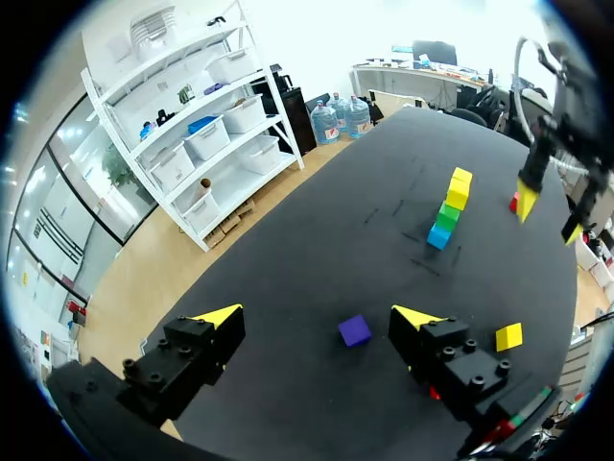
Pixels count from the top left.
Measured from the camera, the closer of the blue cube at <437, 236> and pixel <320, 204> is the blue cube at <437, 236>.
A straight line from the blue cube at <437, 236> to pixel <372, 241> would be 105 millimeters long.
The real-world distance between pixel <377, 295> and the yellow cube at <460, 191> is approximately 185 millimeters.
The yellow cube at <460, 191> sits 220 millimeters from the camera.
The camera is separated from the little tower at <448, 207> by 244 millimeters.
Of pixel <364, 331> and pixel <372, 241>, the camera is farther from pixel <372, 241>.
